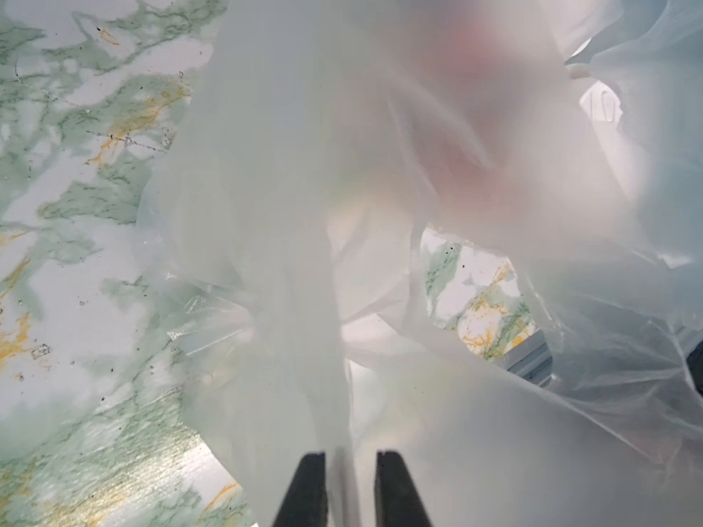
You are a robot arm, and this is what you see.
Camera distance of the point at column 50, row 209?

27.6 cm, roughly.

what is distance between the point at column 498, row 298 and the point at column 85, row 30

Just about 39.9 cm.

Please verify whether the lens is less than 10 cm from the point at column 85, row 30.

no

